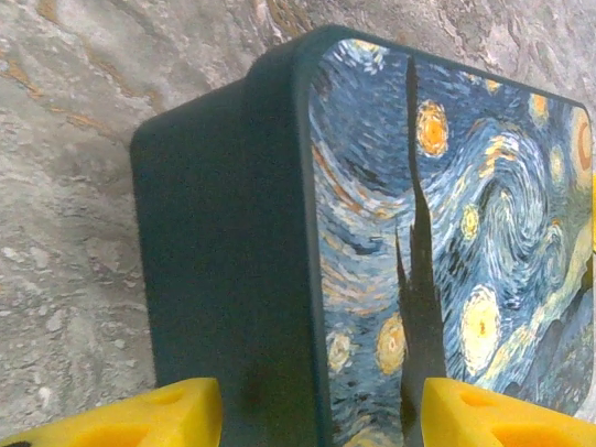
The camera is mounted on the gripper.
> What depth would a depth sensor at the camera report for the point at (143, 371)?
12.8 centimetres
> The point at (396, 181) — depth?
8.5 centimetres
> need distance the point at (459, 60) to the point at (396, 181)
20.9 centimetres
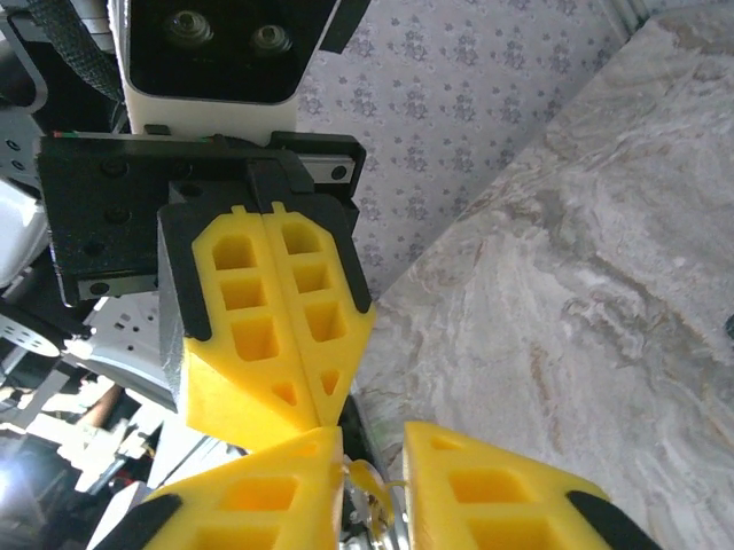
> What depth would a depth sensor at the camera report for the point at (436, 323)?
61.0 centimetres
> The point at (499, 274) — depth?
57.8 centimetres
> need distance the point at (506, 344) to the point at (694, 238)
20.5 centimetres
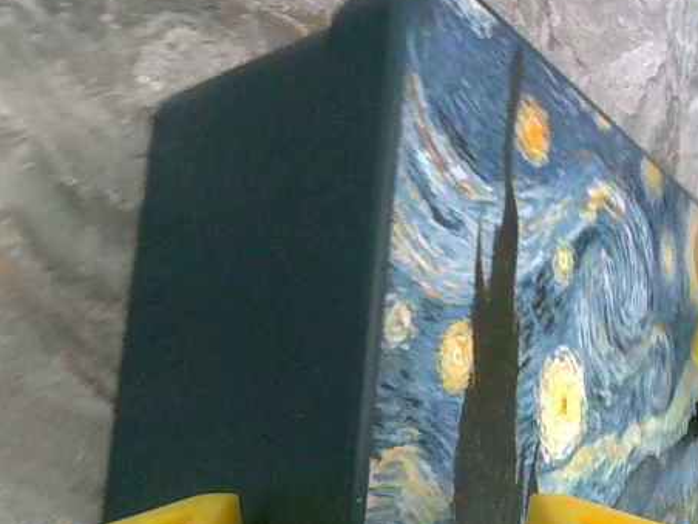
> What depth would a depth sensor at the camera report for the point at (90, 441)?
12.9 centimetres
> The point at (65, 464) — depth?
12.5 centimetres
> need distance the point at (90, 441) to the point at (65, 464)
0.6 centimetres
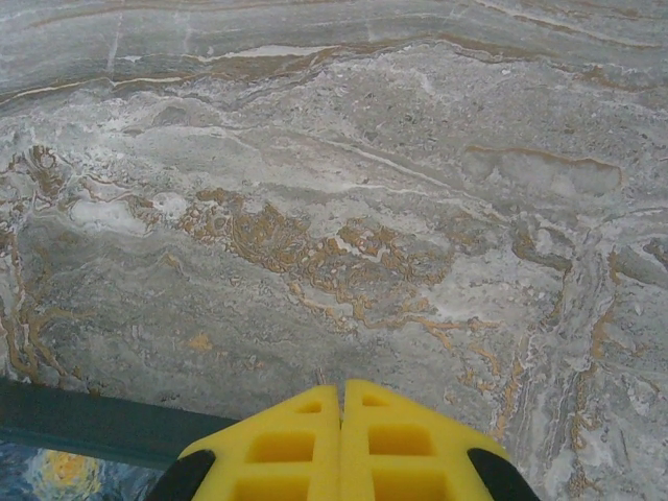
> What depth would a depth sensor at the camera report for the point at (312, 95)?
20.0 centimetres
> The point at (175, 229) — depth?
18.6 centimetres
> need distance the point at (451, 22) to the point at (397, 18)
2.8 centimetres
